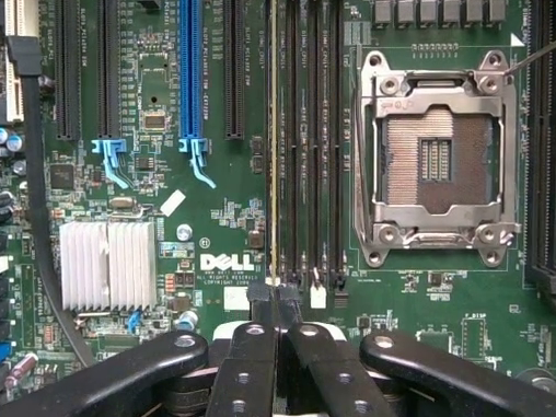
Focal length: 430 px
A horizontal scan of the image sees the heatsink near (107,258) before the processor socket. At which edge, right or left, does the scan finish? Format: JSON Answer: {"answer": "right"}
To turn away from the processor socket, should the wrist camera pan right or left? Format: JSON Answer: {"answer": "left"}
